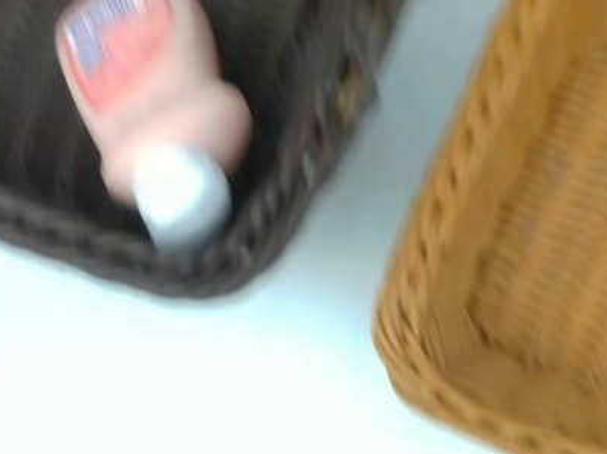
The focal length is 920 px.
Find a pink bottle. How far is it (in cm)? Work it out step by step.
Position in the image: (136, 48)
Endpoints: (94, 140), (220, 81)
Size in pixels = √((220 − 94)² + (140 − 81)²) = 139 px
Actual size ≈ 4.6 cm
Distance = focal length × actual size ÷ size in pixels = 920 × 4.6 ÷ 139 = 30.4 cm
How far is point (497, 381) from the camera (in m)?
0.324
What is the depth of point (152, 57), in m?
0.303
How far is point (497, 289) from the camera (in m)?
0.347
